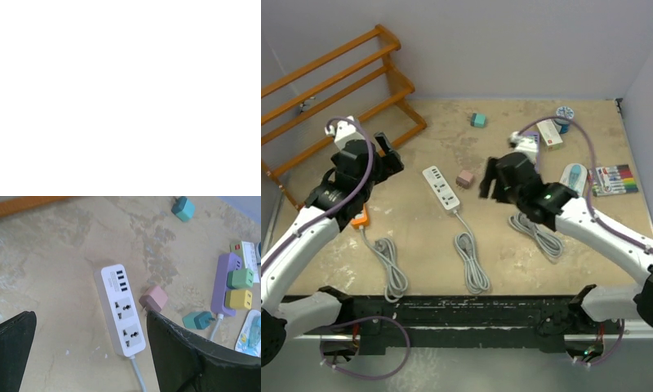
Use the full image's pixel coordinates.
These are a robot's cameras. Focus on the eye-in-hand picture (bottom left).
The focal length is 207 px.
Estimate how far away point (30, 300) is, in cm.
32.5
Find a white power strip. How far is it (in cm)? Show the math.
Pixel: (120, 310)
Opposite edges: (109, 334), (140, 325)
Apparent span = √((140 - 109)² + (334 - 325)²) = 32 px
Real span ≈ 5.8 cm
Distance = focal length · real span / apparent span = 207 · 5.8 / 32 = 37.5 cm
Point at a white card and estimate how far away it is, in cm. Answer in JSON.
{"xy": [249, 255], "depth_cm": 53.7}
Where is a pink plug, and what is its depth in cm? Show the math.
Pixel: (154, 299)
Opposite edges: (145, 308), (163, 290)
Apparent span = √((163 - 145)² + (308 - 290)²) = 25 px
Real span ≈ 5.1 cm
Distance = focal length · real span / apparent span = 207 · 5.1 / 25 = 42.2 cm
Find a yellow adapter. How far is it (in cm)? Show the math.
Pixel: (239, 299)
Opposite edges: (238, 289), (238, 309)
Apparent span = 309 - 289 = 20 px
Real span ≈ 4.4 cm
Distance = focal length · real span / apparent span = 207 · 4.4 / 20 = 45.5 cm
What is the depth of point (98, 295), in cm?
37.5
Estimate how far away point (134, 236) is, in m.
0.43
